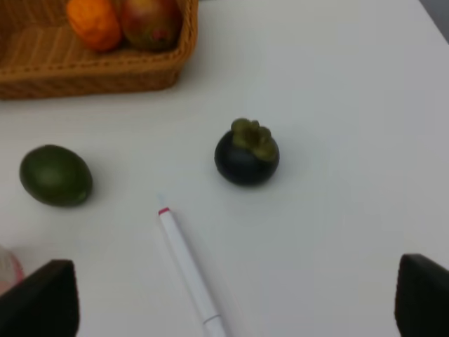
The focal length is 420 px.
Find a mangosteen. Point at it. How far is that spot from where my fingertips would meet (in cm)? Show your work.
Where the fingertips would meet: pixel (239, 279), depth ≈ 12.0 cm
Mangosteen: pixel (247, 151), depth ≈ 37.9 cm
Forward = object depth − fingertip depth = 37.9 − 12.0 = 25.9 cm
Right of the fingertips ≈ 1.7 cm
Down from the fingertips ≈ -4.9 cm
Straight-line distance = √(forward² + right² + down²) = √(25.9² + 1.7² + (-4.9)²) = 26.4 cm
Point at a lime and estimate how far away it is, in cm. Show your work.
Pixel: (55, 175)
Edges: (47, 204), (65, 148)
Span in pixels = √((65 − 47)² + (204 − 148)²) = 59 px
True span ≈ 5.4 cm
Distance = focal length × true span ÷ span in pixels = 420 × 5.4 ÷ 59 = 38.4 cm
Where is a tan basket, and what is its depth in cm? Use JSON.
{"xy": [72, 69], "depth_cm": 44.3}
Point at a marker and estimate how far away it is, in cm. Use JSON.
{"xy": [211, 319], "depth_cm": 33.6}
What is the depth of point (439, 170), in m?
0.41
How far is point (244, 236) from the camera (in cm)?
38.9
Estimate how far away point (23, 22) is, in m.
0.59
